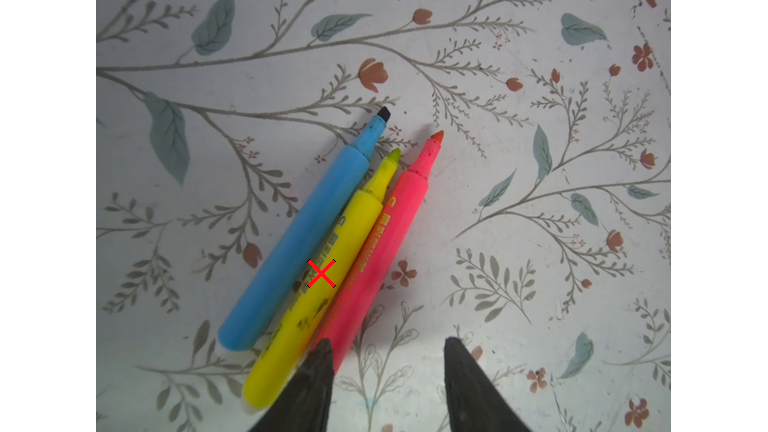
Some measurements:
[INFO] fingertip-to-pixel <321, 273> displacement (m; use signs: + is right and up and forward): (-0.029, 0.020, 0.021)
